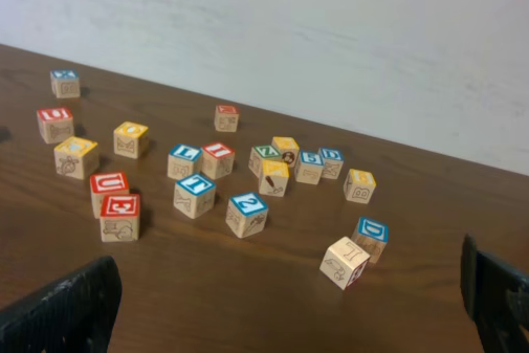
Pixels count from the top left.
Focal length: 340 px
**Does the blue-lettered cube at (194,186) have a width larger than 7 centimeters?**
Nope

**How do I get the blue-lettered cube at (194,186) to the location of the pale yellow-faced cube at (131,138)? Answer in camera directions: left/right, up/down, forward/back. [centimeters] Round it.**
9 centimeters to the left, 5 centimeters up, 5 centimeters forward

